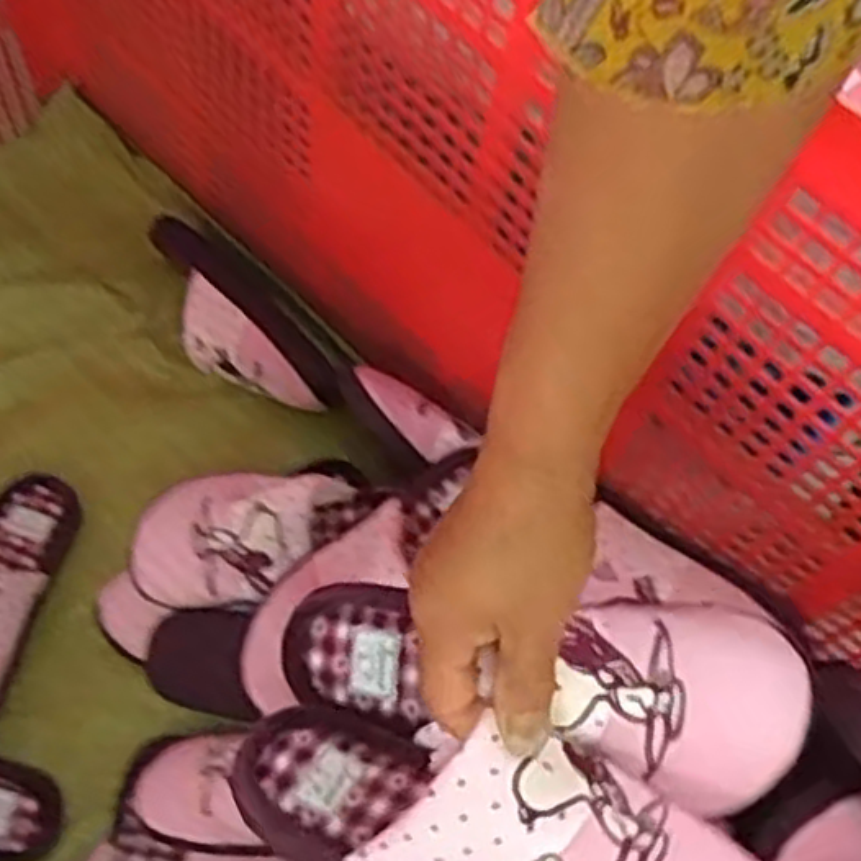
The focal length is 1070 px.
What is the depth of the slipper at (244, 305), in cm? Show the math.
Edges: (155, 218), (309, 411)
True span across the view ~ 21.5 cm
Span in the image = sqrt((309 - 155)**2 + (411 - 218)**2) = 247 px
Depth = focal length * true span / span in the image = 1070 * 21.5 / 247 = 93.1 cm
